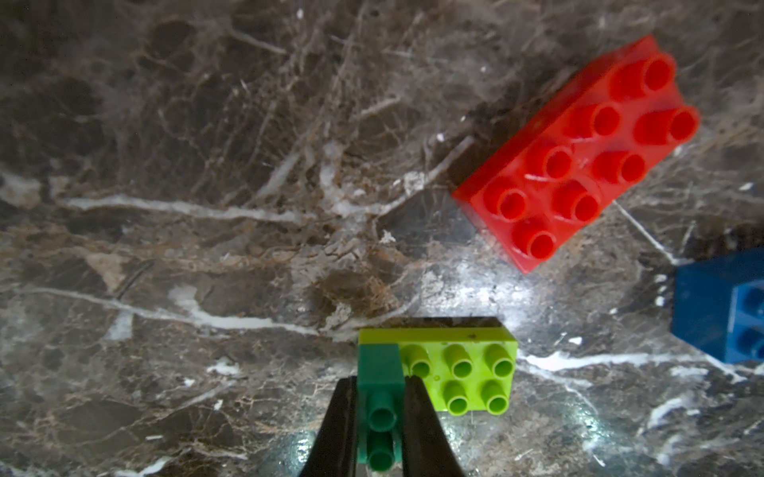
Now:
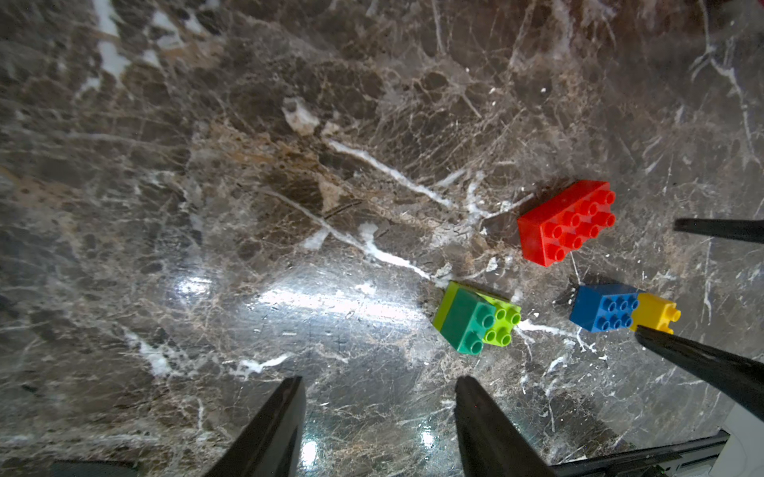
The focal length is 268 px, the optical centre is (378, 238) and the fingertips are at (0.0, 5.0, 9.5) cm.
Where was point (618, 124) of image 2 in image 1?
out of view
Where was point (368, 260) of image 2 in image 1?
[206, 334]
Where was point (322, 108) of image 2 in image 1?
[33, 163]
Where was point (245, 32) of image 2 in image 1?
out of view
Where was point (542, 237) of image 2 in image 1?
[487, 220]
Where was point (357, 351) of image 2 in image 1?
[253, 444]
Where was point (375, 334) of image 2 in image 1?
[268, 420]
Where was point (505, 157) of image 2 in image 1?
[373, 97]
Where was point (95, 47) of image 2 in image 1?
out of view
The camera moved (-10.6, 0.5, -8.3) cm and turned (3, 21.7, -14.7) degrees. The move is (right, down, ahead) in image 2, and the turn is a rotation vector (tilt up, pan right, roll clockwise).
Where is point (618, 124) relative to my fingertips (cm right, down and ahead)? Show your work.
Same point in image 1: out of view, so can't triangulate
Estimated depth ≈ 20.0 cm
Right of the camera ≈ 18.0 cm
Down from the camera ≈ -8.0 cm
Offset = (right, down, depth) - fingertips = (18.0, -8.0, 20.0) - (0.0, 5.0, 9.5) = (18.0, -13.0, 10.5) cm
Between the fingers? no
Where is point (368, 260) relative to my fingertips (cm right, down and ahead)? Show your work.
Same point in image 1: (206, 334)
Lens distortion: small
Corrected for the turn = (206, 334) rotated by (-3, -21.7, 14.7) degrees = (-40, 312)
Shift in x = -40 - 368 = -408 px
Pixels from centre = -40 - 378 = -418 px
Depth = (focal length * move right - pixels from centre * move ahead) / shift = (268 * (-10.6) - (-418) * (-8.3)) / (-408) = (-2840.8 - 3469.4) / (-408) = -6310.2 / (-408) = 15.5 cm
Right of the camera = (x - centre x) * depth / focal length = (368 - 378) * 15.5 / 268 = -0.6 cm
Down from the camera = (y - centre y) * depth / focal length = (260 - 238) * 15.5 / 268 = 1.3 cm
Offset = (right, down, depth) - fingertips = (-0.6, 1.3, 15.5) - (0.0, 5.0, 9.5) = (-0.6, -3.7, 6.0) cm
Between the fingers? no
